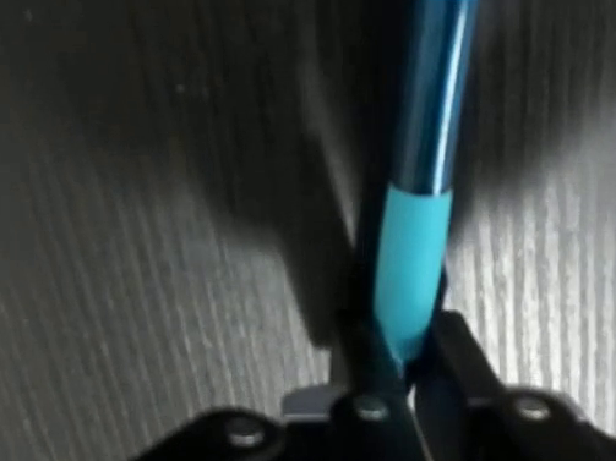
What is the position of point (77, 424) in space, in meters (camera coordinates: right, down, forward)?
(-0.049, 0.042, 0.187)

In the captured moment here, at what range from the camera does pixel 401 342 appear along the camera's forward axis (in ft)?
0.53

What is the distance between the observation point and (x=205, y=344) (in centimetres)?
17.9

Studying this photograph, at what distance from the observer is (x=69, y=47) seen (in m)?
0.15

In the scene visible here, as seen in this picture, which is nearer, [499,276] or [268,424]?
[268,424]

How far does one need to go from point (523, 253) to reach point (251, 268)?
0.05 m

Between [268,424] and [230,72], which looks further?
[230,72]

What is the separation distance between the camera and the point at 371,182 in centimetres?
16.4

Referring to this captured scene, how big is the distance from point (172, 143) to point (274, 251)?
0.03 meters

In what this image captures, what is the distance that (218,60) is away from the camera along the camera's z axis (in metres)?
0.15

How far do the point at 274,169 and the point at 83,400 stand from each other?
66 mm

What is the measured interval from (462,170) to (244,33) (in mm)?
46

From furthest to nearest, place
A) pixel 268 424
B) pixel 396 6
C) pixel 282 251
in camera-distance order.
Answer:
pixel 282 251 > pixel 396 6 > pixel 268 424

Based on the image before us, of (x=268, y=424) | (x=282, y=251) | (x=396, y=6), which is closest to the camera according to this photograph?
(x=268, y=424)

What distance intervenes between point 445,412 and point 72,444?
0.280 ft

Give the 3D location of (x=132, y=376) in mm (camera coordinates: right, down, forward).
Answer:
(-36, 30, 182)

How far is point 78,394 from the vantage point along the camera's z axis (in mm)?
184

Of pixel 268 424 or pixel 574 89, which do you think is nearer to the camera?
pixel 268 424

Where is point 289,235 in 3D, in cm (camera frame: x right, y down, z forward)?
(-0.4, 0.1, 16.8)

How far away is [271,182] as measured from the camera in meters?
0.16

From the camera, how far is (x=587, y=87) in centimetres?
15.8

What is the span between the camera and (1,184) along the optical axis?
16.0cm

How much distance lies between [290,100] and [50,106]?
42mm
